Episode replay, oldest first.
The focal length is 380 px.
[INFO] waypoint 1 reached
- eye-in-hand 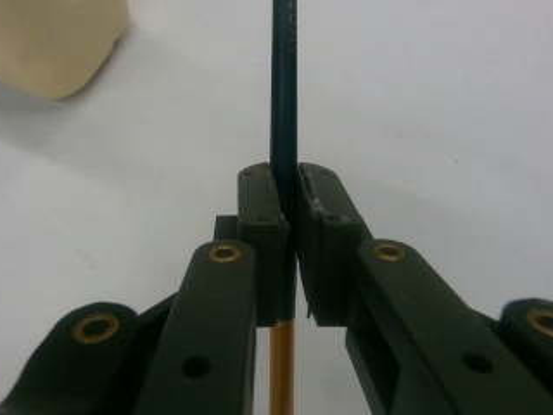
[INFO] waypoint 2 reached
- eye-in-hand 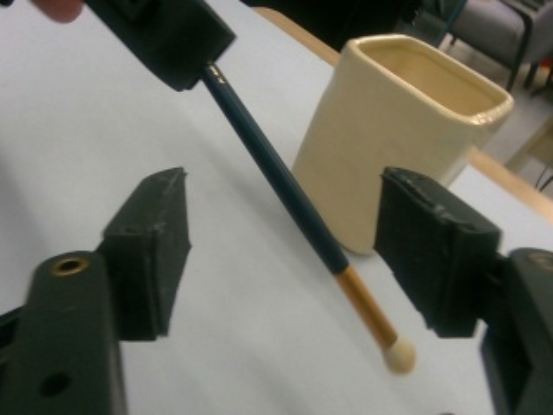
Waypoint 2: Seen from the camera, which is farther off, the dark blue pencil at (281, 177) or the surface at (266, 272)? The surface at (266, 272).
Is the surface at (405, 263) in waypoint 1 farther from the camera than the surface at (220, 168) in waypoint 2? No.
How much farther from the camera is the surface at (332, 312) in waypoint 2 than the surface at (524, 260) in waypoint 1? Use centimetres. 3.0 centimeters.
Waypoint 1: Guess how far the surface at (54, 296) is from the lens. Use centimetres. 16.6 centimeters.
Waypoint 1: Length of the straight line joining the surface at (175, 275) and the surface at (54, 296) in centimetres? 5.6 centimeters.
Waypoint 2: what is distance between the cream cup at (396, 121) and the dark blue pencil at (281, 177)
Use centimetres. 9.5 centimeters.
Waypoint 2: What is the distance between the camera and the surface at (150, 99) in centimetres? 30.7 centimeters.
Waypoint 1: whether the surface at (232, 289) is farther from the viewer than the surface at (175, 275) No.
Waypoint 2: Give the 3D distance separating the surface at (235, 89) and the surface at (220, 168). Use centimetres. 12.3 centimeters.
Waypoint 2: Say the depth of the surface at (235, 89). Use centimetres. 36.1 centimeters.
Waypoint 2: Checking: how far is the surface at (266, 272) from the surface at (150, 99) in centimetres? 18.3 centimeters.
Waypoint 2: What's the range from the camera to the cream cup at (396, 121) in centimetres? 19.0 centimeters.
